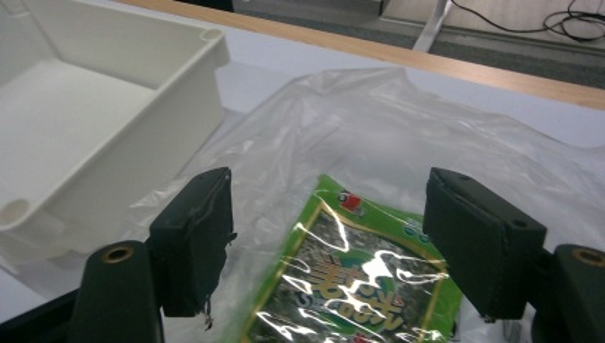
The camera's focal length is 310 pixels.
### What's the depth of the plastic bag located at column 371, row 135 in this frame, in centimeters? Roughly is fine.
~24 cm.

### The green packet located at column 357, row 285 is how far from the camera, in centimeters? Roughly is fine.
~17 cm.

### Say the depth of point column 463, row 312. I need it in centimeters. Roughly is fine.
~18 cm.

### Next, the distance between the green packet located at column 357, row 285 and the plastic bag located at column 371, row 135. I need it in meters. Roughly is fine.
~0.12 m.

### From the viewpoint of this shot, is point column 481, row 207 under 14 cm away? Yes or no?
Yes.

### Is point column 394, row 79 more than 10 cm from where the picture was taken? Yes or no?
Yes.

